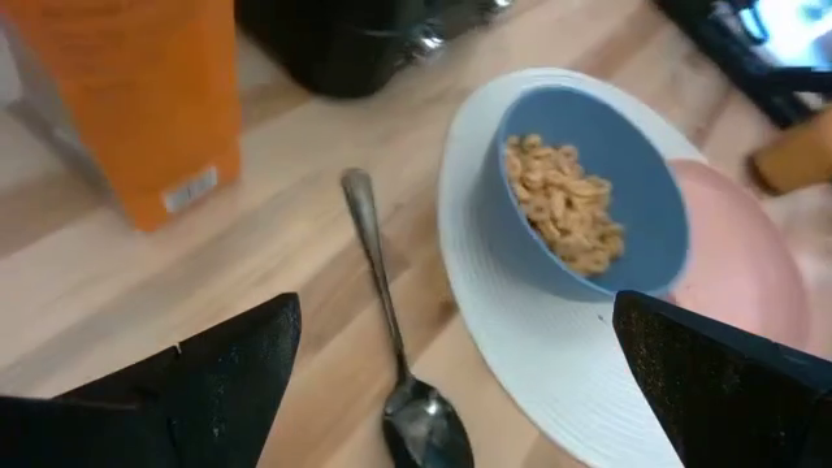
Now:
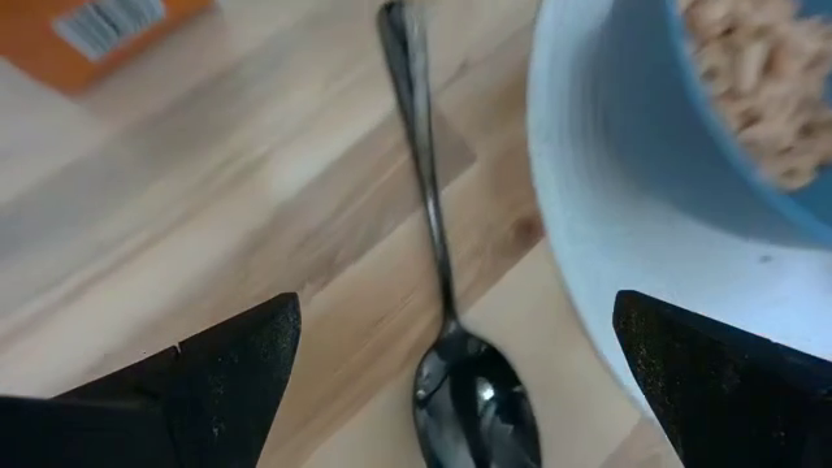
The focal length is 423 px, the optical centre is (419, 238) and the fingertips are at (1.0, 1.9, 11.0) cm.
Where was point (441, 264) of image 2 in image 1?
[394, 333]
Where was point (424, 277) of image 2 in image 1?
[383, 343]
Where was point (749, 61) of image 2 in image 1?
[557, 201]
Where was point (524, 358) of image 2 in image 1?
[455, 395]
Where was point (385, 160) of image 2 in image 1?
[352, 268]
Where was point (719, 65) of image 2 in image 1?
[542, 203]
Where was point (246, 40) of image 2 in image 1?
[259, 198]
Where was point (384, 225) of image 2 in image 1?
[354, 310]
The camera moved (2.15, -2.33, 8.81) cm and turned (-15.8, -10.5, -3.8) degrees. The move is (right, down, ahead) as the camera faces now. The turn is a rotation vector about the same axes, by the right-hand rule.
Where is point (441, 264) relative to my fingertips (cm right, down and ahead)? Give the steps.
Same point in image 1: (394, 333)
Lens distortion: small
Without the rotation = (394, 333) rotated by (15.8, 10.5, 3.8) degrees = (470, 215)
Shift in y = 215 - 264 = -49 px
Pixels from centre = 215 - 238 = -23 px
Depth = (focal length · move down - pixels from centre · move ahead) / shift = (423 · (-2.33) - (-23) · 8.81) / (-49) = (-985.59 - (-202.63)) / (-49) = -782.96 / (-49) = 16.0 cm
Right of the camera = (x - centre x) · depth / focal length = (441 - 419) · 16.0 / 423 = 0.8 cm
Down from the camera = (y - centre y) · depth / focal length = (264 - 238) · 16.0 / 423 = 1.0 cm
From the fingertips = (right, down, depth) - fingertips = (0.8, 1.0, 16.0) - (1.0, 1.9, 11.0) = (-0.2, -0.9, 5.0) cm
Between the fingers? no
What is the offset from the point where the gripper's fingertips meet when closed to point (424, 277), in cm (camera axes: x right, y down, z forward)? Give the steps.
Same point in image 1: (383, 343)
Lens distortion: small
Without the rotation = (383, 343) rotated by (15.8, 10.5, 3.8) degrees = (458, 224)
Shift in y = 224 - 277 = -53 px
Pixels from centre = 224 - 238 = -14 px
Depth = (focal length · move down - pixels from centre · move ahead) / shift = (423 · (-2.33) - (-14) · 8.81) / (-53) = (-985.59 - (-123.34)) / (-53) = -862.25 / (-53) = 16.3 cm
Right of the camera = (x - centre x) · depth / focal length = (424 - 419) · 16.3 / 423 = 0.2 cm
Down from the camera = (y - centre y) · depth / focal length = (277 - 238) · 16.3 / 423 = 1.5 cm
From the fingertips = (right, down, depth) - fingertips = (0.2, 1.5, 16.3) - (1.0, 1.9, 11.0) = (-0.8, -0.4, 5.3) cm
Between the fingers? no
